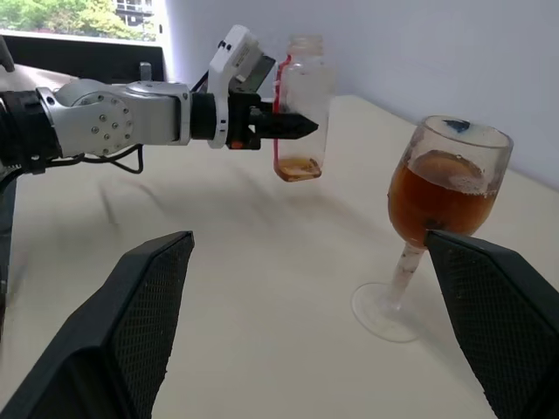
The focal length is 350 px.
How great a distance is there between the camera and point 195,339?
0.262 meters

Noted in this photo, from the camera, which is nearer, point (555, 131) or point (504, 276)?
point (504, 276)

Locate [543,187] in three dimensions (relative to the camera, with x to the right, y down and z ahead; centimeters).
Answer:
(46.1, -4.0, 58.0)

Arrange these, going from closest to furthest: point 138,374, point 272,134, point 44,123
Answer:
point 138,374 → point 44,123 → point 272,134

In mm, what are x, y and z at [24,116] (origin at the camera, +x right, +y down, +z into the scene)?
(-197, -74, 266)

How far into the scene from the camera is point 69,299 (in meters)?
0.280

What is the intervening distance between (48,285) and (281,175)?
9.98 inches

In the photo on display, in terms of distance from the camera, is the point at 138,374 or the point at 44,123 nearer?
the point at 138,374

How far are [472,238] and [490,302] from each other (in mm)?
20

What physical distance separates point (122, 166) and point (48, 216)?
119mm

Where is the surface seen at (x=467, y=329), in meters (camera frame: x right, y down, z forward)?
(0.046, 0.029, 0.082)

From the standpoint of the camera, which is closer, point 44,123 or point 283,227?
point 44,123

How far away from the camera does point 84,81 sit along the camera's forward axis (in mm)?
286

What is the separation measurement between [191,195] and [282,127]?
0.491 feet

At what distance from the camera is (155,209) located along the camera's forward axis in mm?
392

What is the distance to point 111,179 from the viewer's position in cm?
43.1

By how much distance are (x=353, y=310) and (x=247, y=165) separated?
275mm

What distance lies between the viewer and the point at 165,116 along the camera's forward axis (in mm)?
313

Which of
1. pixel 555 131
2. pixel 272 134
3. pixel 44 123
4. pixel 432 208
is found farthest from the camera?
pixel 555 131

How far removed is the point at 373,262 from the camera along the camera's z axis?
1.183 ft

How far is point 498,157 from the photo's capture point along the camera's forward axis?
20.5 centimetres

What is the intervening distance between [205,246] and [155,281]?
28.1 cm

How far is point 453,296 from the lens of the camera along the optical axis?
0.088 meters
